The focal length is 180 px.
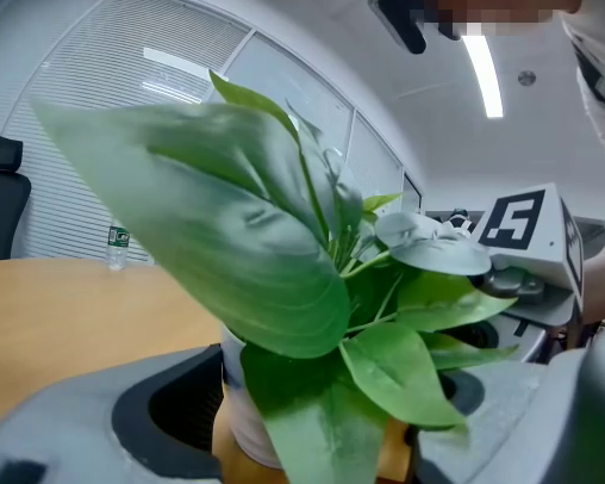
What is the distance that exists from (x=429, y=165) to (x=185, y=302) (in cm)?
414.6

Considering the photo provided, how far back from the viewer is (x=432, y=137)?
256.0cm

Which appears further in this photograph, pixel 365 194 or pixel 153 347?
pixel 365 194

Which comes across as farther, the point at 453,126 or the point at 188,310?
the point at 453,126

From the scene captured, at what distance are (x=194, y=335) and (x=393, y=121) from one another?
9.851 feet

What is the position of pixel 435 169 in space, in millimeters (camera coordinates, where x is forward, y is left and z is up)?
(2855, -2495, 1428)

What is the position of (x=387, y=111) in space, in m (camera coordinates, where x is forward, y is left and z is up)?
(2.029, -1.117, 1.789)

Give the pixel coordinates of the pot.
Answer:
(244, 422)

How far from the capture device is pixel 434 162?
2890 millimetres

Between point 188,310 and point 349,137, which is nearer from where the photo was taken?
point 188,310

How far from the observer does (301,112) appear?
119.3 cm

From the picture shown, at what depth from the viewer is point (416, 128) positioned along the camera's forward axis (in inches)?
96.28

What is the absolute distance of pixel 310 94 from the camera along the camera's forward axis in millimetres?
1234

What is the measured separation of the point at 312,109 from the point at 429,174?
292.0cm

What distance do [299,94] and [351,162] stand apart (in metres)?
0.71

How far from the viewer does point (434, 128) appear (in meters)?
2.36

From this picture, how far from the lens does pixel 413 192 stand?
2.66 meters

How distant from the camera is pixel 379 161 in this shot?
185.8 centimetres
